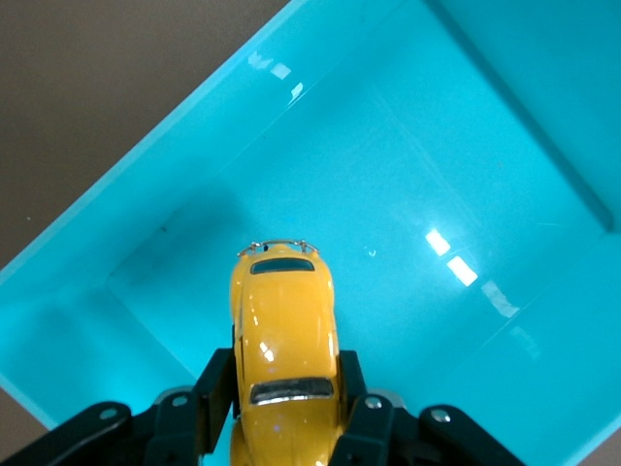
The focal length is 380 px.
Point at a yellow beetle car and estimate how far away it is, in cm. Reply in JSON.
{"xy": [285, 344], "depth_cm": 13.6}
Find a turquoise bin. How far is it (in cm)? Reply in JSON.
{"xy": [434, 140], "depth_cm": 26.1}
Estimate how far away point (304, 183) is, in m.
0.259
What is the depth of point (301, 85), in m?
0.242
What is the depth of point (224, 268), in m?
0.261
